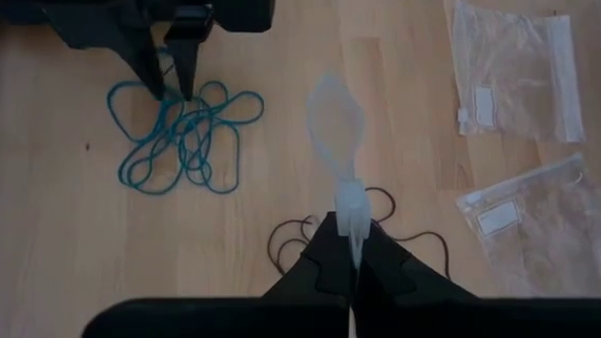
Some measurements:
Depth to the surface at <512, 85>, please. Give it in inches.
Close to 15.0 inches.

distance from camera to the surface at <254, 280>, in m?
0.314 meters from the camera.

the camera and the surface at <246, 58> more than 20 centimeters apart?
Yes.

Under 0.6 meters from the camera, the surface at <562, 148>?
Yes.

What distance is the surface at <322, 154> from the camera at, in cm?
That's 34.0 centimeters.

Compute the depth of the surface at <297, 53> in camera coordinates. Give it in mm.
The camera is 363 millimeters from the surface at <297, 53>.

